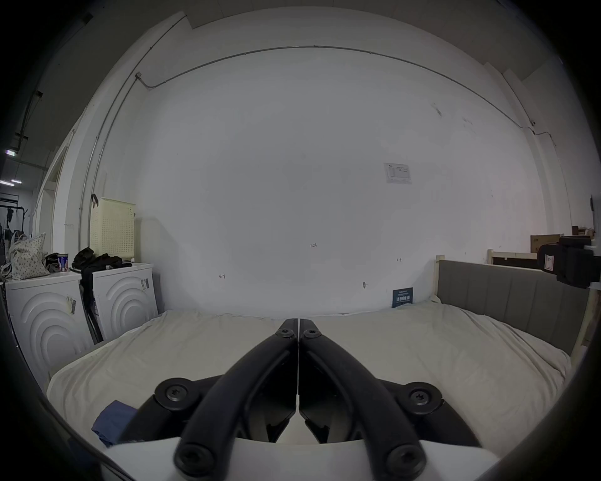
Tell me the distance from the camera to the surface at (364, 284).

1145 mm

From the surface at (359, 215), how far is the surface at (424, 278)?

712 mm

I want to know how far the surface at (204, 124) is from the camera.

1185 mm

